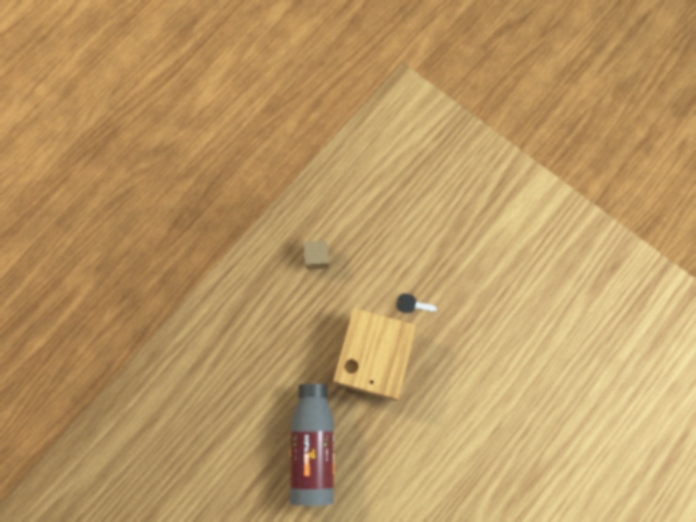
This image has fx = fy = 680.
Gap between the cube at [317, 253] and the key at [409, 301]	3.2 inches
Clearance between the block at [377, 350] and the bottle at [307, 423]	0.3 inches
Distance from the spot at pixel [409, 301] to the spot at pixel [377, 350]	3.1 inches
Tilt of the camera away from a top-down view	14 deg
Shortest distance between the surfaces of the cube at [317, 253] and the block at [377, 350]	2.3 inches
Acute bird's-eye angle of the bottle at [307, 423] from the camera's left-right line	90 deg
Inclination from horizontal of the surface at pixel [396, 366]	0 deg
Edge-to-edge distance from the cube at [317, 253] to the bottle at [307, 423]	5.0 inches
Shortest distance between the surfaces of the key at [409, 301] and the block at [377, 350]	0.7 inches
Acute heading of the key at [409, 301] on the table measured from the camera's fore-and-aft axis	77 deg
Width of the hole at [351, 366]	0.6 inches
